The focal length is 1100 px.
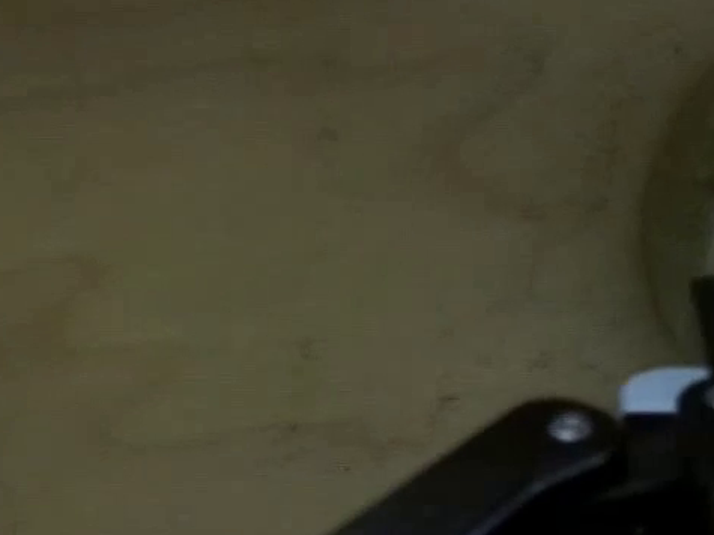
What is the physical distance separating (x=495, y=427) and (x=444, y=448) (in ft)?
0.448

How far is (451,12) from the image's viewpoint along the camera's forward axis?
0.236 metres

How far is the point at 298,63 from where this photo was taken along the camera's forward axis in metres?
0.237

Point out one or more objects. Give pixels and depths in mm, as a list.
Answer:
- drawer (269, 108): 239 mm

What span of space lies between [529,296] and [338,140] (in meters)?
0.055

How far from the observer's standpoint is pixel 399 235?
24.5 centimetres

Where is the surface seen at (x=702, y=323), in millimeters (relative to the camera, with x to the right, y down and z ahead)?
(47, 8, 146)

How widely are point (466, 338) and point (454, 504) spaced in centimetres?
14.4

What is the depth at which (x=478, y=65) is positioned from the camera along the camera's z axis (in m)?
0.238

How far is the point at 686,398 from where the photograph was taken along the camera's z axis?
0.124 metres

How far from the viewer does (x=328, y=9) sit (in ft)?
0.772

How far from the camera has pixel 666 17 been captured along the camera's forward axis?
237 millimetres

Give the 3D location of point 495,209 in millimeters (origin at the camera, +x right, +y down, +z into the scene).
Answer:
(31, -13, 245)

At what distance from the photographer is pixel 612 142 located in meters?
0.242

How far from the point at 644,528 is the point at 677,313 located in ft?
0.439
